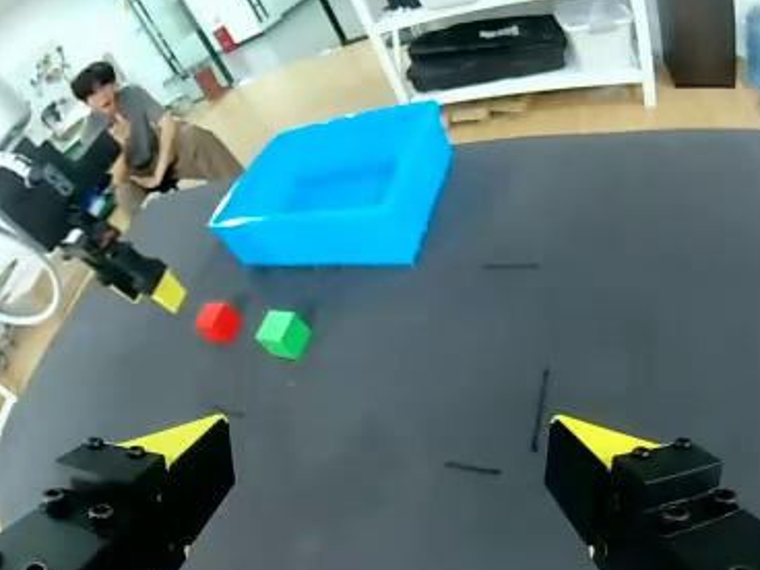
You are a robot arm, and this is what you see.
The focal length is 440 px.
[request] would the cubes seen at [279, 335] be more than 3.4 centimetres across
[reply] yes
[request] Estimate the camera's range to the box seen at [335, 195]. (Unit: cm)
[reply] About 50.7 centimetres.
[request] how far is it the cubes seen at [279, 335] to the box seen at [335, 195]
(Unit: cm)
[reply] Just about 21.2 centimetres.
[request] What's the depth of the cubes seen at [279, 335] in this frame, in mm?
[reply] It's about 353 millimetres away.
